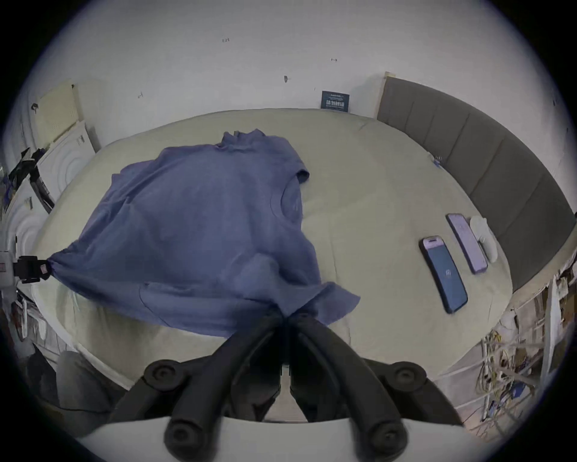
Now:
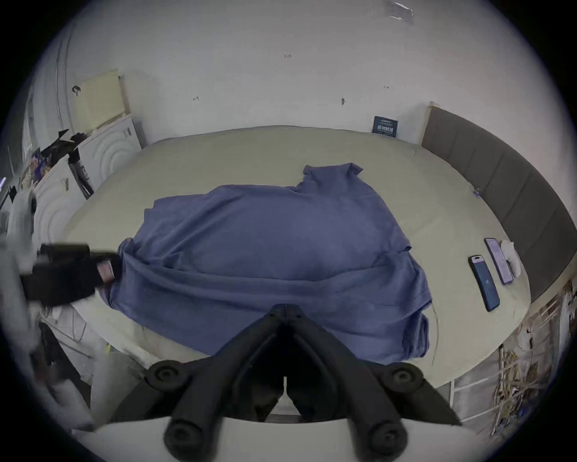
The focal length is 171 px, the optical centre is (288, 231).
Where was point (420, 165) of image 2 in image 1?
[366, 136]
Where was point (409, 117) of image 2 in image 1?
[362, 90]
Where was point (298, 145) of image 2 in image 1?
[227, 129]
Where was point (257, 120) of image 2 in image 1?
[199, 109]
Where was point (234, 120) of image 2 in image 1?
[177, 112]
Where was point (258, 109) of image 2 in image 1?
[199, 98]
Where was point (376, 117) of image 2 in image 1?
[324, 92]
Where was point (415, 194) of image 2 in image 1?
[347, 165]
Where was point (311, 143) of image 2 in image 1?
[242, 125]
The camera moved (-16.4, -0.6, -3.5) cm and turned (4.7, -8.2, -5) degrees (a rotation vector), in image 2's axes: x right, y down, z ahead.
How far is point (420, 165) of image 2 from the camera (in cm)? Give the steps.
Same point in image 1: (366, 136)
Lens distortion: too large to triangulate
Estimated depth ≈ 56.0 cm
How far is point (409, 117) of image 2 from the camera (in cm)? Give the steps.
Same point in image 1: (362, 90)
Lens distortion: too large to triangulate
Estimated depth ≈ 78.3 cm
